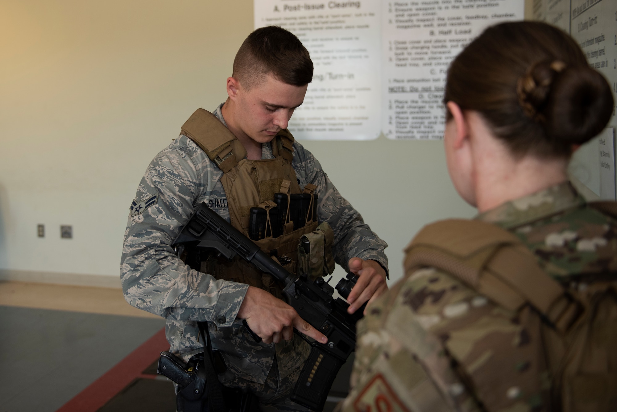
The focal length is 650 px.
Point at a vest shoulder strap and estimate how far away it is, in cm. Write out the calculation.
Pixel: (491, 266)
Edges: (419, 232), (577, 310)
Apparent span = sqrt((577 - 419)^2 + (310 - 232)^2) = 176 px
True span ≈ 23.0 cm
Distance = focal length * true span / apparent span = 650 * 23.0 / 176 = 84.9 cm
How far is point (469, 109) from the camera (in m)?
0.927
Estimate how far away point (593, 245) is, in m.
0.871
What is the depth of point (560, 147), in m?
0.899
